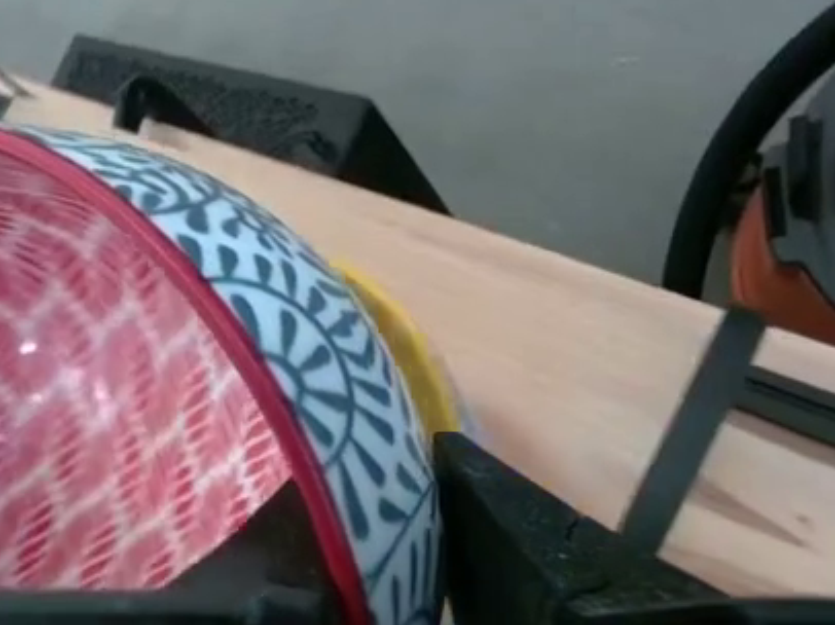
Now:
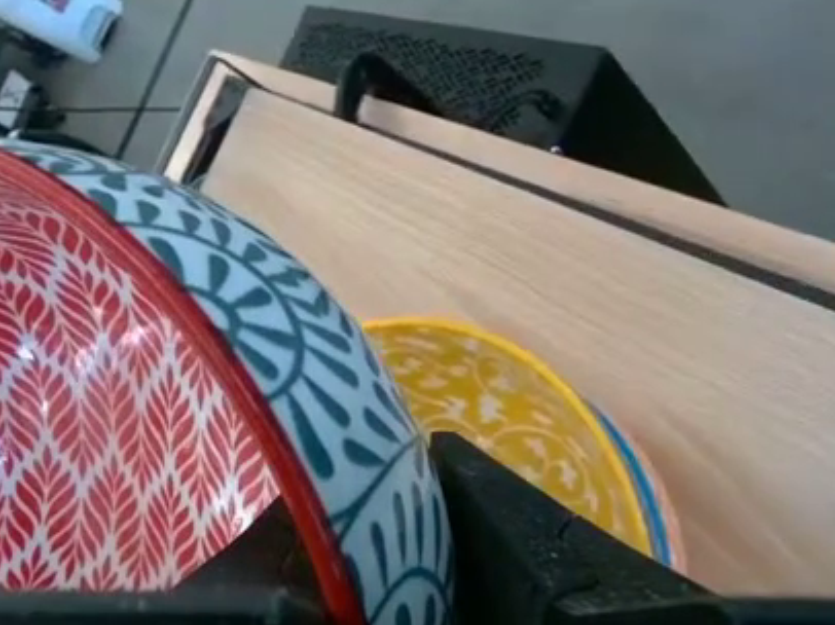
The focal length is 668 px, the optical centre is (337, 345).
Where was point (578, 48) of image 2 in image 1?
[346, 95]
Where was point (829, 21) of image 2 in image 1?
[541, 96]
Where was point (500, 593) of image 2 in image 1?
on the gripper
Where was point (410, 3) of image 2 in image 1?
[183, 46]
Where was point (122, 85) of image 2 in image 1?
out of view
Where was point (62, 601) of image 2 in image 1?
on the gripper
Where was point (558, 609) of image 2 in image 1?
on the gripper
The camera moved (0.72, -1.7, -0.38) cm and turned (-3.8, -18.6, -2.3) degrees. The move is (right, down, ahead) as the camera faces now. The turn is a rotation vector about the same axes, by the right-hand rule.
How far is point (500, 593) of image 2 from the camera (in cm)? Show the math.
In image 1: it moves with the camera, so can't triangulate
Depth ≈ 7.0 cm
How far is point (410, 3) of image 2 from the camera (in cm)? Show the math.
In image 1: (183, 46)
Lens distortion: small
With the camera's turn undone = (183, 46) rotated by (3.8, 18.6, 2.3) degrees = (415, -5)
Disparity in y = -5 - 3 = -8 px, too small to triangulate
Depth ≈ 182.7 cm
